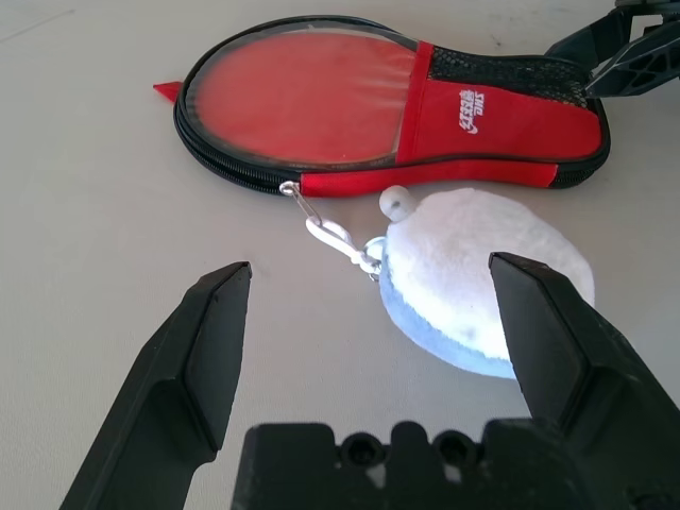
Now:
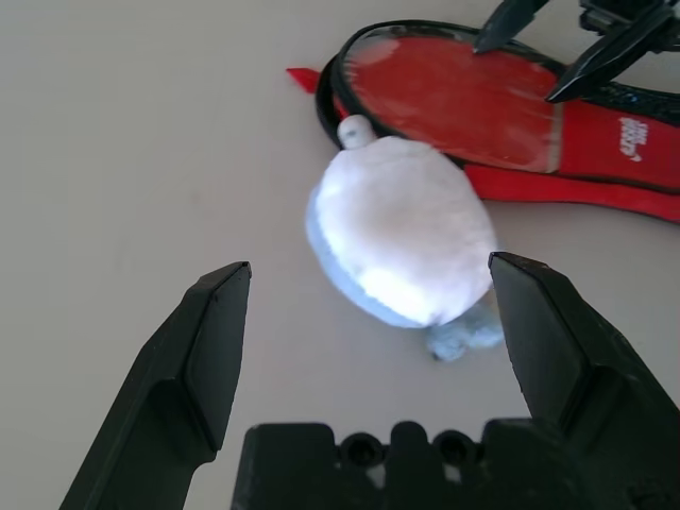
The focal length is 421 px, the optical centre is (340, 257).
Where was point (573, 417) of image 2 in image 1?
on the gripper
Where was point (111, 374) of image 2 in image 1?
hidden
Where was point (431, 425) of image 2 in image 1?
hidden
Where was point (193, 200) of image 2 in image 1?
[258, 259]
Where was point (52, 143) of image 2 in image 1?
[113, 207]
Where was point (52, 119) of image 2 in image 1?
[111, 181]
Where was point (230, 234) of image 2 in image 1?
[299, 294]
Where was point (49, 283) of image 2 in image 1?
[124, 358]
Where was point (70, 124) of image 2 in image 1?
[129, 185]
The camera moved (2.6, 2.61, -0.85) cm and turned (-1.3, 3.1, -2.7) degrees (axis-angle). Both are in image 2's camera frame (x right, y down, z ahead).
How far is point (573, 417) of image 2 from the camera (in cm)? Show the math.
Match in image 1: it moves with the camera, so can't triangulate
Estimated depth ~ 7.9 cm
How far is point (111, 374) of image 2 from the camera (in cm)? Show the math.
Match in image 1: hidden, so can't triangulate
Estimated depth ~ 18.1 cm
